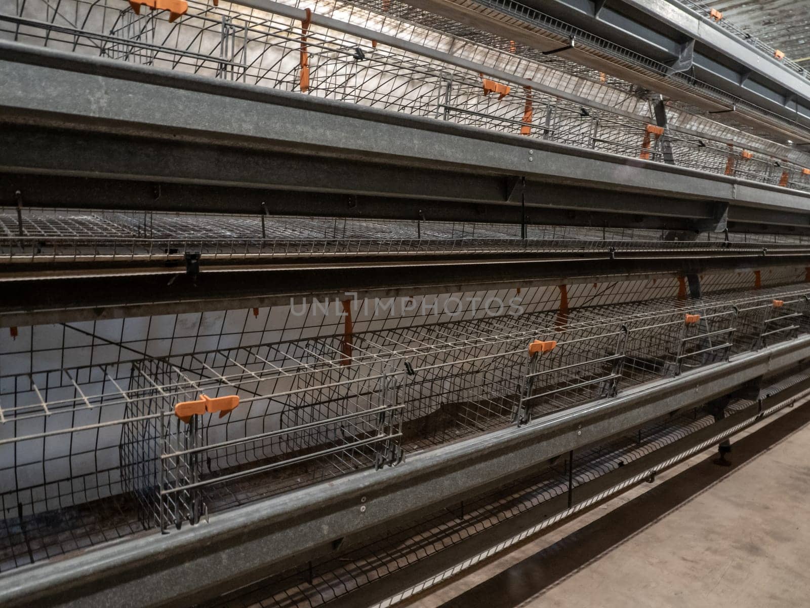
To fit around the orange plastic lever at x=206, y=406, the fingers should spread 0.03 m.
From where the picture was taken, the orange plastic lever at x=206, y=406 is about 1.46 m away.
